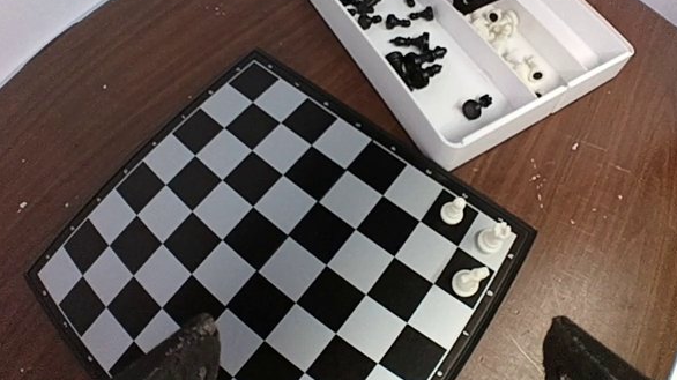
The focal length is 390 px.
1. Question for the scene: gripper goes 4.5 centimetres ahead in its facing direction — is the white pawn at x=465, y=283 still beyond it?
yes
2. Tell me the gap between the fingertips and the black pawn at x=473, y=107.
25.1 centimetres
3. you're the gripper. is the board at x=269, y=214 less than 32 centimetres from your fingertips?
yes
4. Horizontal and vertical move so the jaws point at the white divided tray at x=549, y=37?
right by 16.8 centimetres and up by 3.5 centimetres
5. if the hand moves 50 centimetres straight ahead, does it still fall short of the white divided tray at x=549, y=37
no
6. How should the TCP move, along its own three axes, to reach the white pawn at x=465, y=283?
right by 5.1 centimetres, down by 8.4 centimetres and forward by 10.5 centimetres
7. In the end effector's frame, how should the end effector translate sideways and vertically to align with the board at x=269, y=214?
left by 7.6 centimetres and down by 6.3 centimetres
